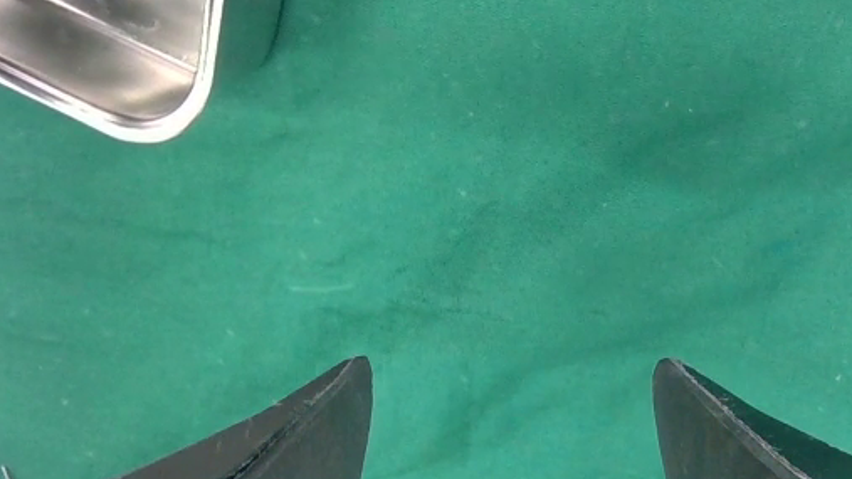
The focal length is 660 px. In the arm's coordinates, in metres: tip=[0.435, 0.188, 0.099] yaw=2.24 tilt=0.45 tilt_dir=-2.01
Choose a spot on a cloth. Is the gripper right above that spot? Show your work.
Cloth: pixel (568, 131)
Where the gripper would land: (565, 237)
Error right in the picture ≈ -0.001 m
Error up in the picture ≈ 0.035 m
Picture right, in the arm's axes = (cos(yaw), sin(yaw)) = (cos(2.24), sin(2.24)) = (-0.620, 0.784)
Picture up, in the arm's axes = (-sin(yaw), cos(yaw)) = (-0.784, -0.620)
Move = error right · picture right + error up · picture up = -0.001 · (-0.620, 0.784) + 0.035 · (-0.784, -0.620) = (-0.027, -0.022) m
Goal = tip + move = (0.435, 0.188) + (-0.027, -0.022) = (0.408, 0.166) m
Distance to move = √((-0.027)² + (-0.022)²) = 0.035 m
Lined up (within 0.02 m)? 0.035 ≥ 0.02, so no
